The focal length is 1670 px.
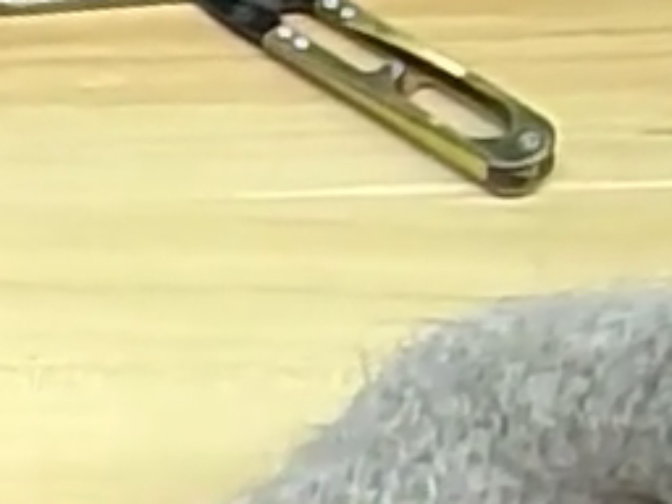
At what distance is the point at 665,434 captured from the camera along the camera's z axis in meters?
0.215

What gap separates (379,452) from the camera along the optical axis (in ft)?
0.727

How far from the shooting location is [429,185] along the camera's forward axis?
334 mm

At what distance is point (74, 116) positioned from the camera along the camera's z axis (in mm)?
349

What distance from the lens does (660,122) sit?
35.0 cm

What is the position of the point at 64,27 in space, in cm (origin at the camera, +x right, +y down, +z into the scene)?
(-6.0, -5.0, 36.4)

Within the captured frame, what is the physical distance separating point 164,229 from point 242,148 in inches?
1.02

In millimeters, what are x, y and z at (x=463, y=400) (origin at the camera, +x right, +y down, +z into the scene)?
(17, 20, 222)

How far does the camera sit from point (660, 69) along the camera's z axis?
35.9 centimetres

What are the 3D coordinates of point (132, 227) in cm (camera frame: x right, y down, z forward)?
(-4.1, -0.5, 33.0)

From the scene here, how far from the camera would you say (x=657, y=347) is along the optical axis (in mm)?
216

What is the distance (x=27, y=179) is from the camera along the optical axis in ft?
1.110

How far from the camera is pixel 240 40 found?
360mm
